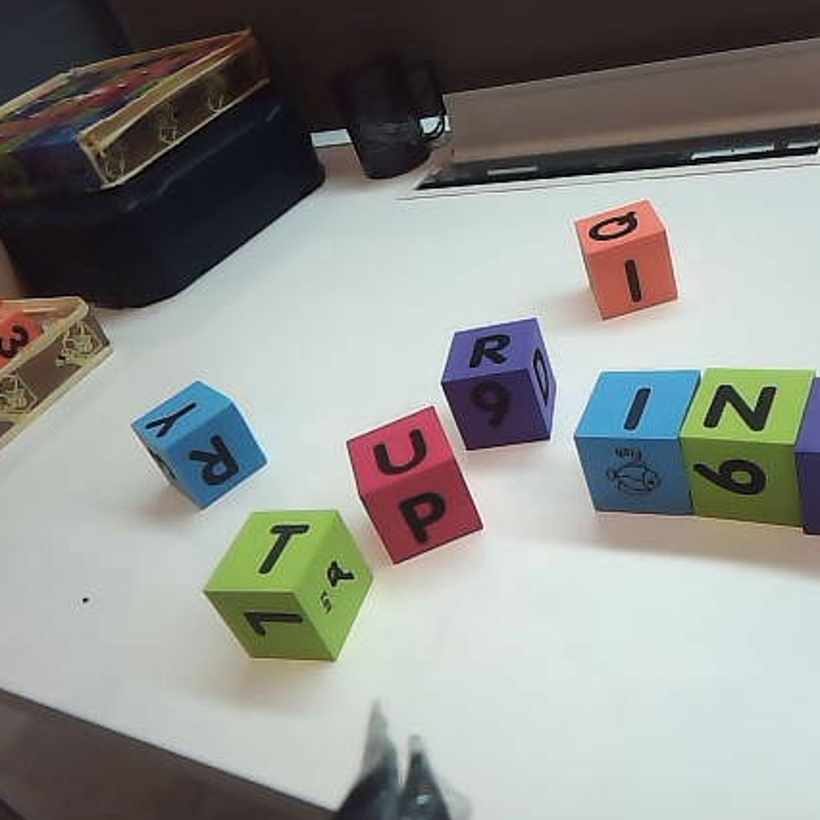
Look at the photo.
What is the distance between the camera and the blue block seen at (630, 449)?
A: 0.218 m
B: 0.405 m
B
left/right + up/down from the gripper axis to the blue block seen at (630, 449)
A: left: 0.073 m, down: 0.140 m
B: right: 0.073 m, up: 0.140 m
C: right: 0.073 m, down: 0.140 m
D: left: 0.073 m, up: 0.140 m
C
